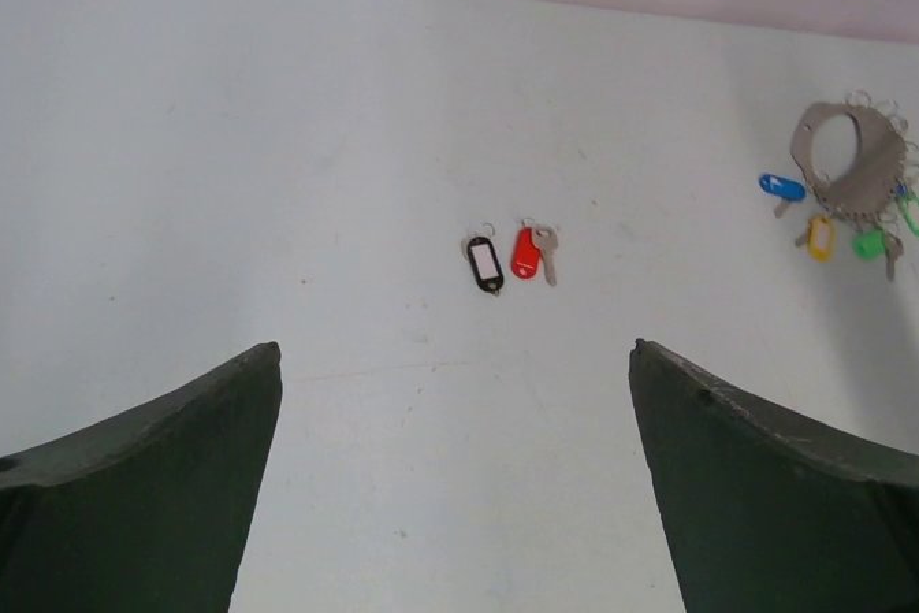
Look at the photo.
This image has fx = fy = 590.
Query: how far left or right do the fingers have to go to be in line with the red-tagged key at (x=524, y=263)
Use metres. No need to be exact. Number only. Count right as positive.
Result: 0.05
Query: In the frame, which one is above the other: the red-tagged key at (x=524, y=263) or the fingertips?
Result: the red-tagged key at (x=524, y=263)
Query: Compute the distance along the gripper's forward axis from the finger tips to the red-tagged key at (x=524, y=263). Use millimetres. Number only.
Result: 244
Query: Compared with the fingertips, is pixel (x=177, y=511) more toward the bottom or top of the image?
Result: bottom
